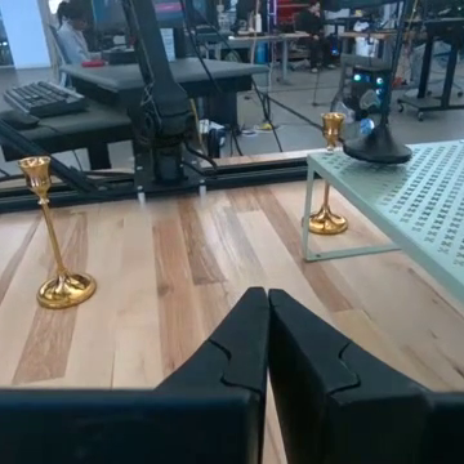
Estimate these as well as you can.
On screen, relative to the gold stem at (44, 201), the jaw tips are lower.
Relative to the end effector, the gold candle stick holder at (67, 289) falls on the left.
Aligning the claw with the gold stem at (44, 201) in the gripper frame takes 8.0 in left and 2.6 in down.
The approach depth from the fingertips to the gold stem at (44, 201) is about 12.8 in.
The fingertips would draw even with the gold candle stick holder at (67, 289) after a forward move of 13.0 in.
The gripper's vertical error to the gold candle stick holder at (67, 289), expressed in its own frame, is 6.7 in down.
